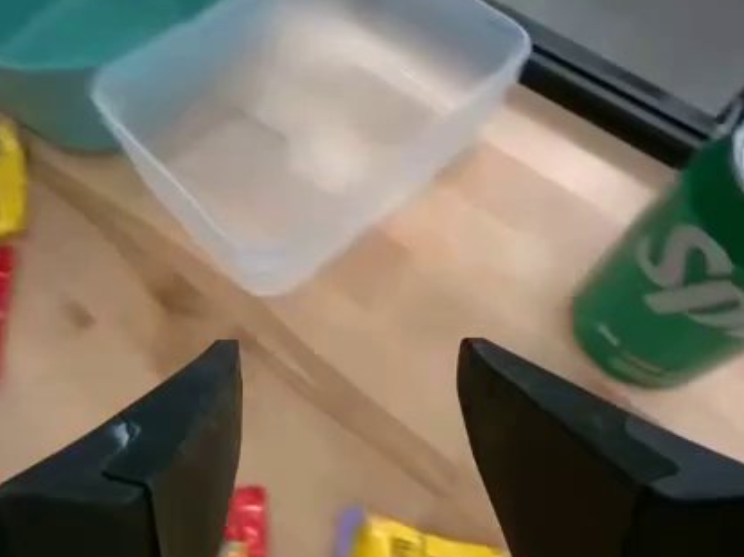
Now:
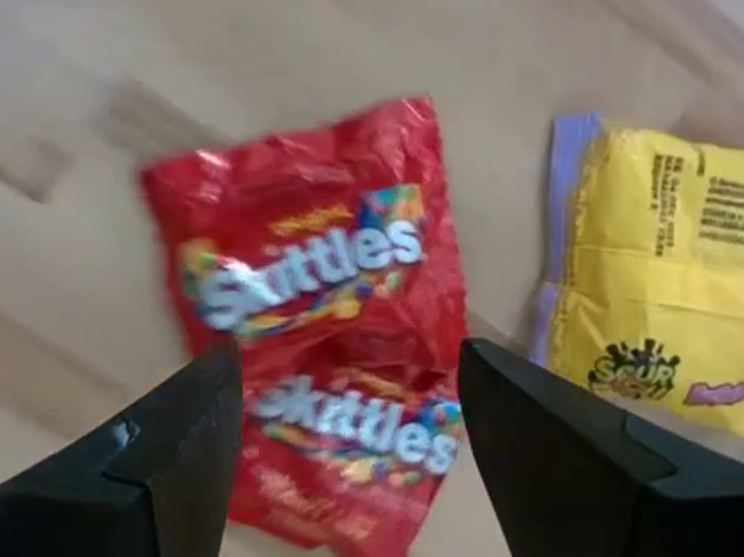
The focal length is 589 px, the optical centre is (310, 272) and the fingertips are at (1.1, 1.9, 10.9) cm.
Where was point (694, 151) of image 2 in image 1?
[419, 538]
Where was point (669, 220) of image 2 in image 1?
out of view
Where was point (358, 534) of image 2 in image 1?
out of view
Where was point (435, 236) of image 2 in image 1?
out of view
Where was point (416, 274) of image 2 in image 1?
out of view
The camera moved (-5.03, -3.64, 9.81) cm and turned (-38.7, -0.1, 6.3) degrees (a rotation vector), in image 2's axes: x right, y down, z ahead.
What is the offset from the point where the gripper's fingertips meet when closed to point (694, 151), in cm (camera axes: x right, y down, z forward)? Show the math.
Match in image 1: (419, 538)
Lens distortion: small
Corrected for the turn = (419, 538) rotated by (38.7, 0.1, -6.3) degrees = (419, 109)
Parallax in x = 419 − 694 = -275 px
Pixels from centre = 419 − 310 = 109 px
Depth = (focal length × move right − pixels from centre × move ahead) / parallax = (589 × (-5.03) − 109 × 9.81) / (-275) = (-2962.67 − 1069.29) / (-275) = -4031.96 / (-275) = 14.7 cm
Right of the camera = (x − centre x) × depth / focal length = (694 − 310) × 14.7 / 589 = 9.6 cm
Down from the camera = (y − centre y) × depth / focal length = (151 − 272) × 14.7 / 589 = -3.0 cm
Offset = (right, down, depth) − fingertips = (9.6, -3.0, 14.7) − (1.1, 1.9, 10.9) = (8.5, -4.9, 3.8) cm
Between the fingers? no
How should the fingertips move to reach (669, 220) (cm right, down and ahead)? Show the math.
Match in image 1: out of view, so can't triangulate
Depth by eye ≈ 14.4 cm
Right of the camera = (x − centre x) × depth / focal length = (669 − 310) × 14.4 / 589 = 8.8 cm
Down from the camera = (y − centre y) × depth / focal length = (220 − 272) × 14.4 / 589 = -1.3 cm
Offset = (right, down, depth) − fingertips = (8.8, -1.3, 14.4) − (1.1, 1.9, 10.9) = (7.7, -3.2, 3.5) cm
Between the fingers? no
